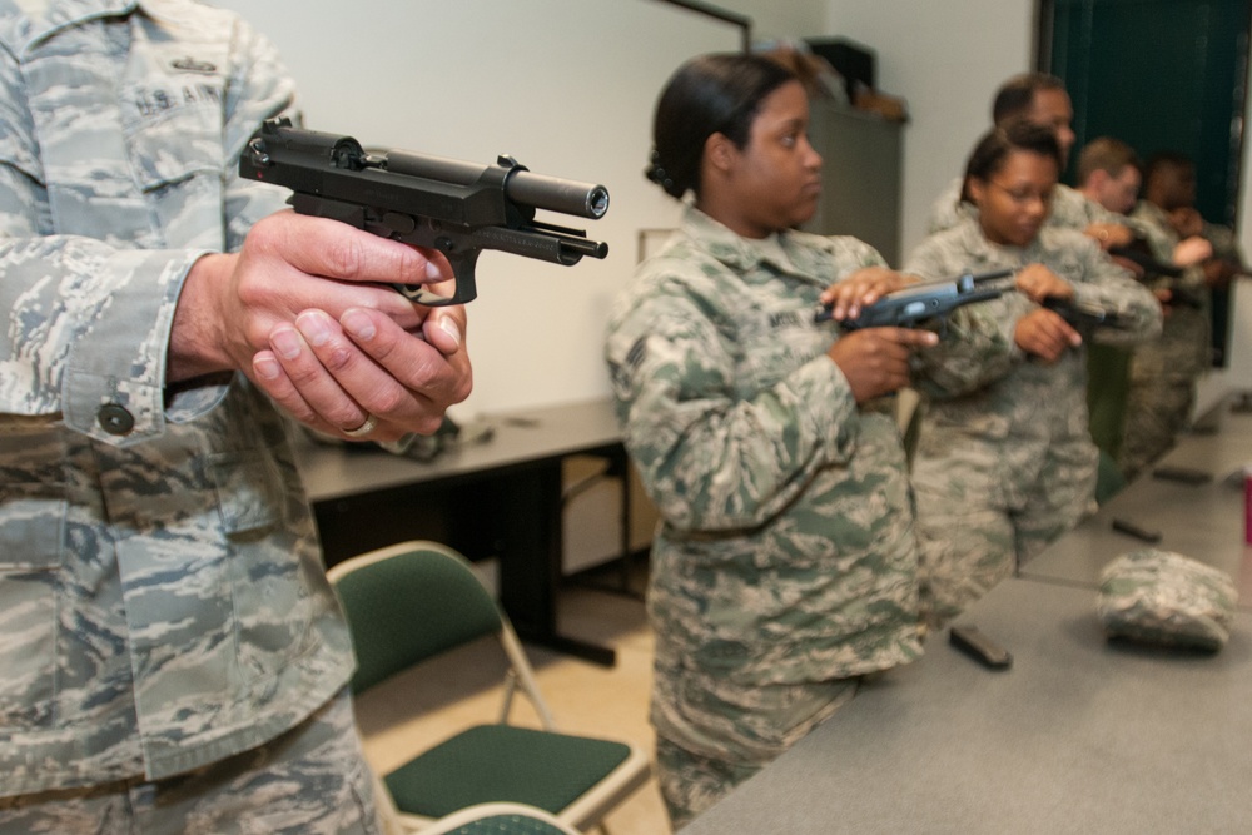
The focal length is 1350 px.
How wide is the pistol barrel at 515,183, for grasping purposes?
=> 1.6 cm.
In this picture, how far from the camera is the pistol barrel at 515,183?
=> 66.2 cm.
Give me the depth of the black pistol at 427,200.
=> 66.7 cm.
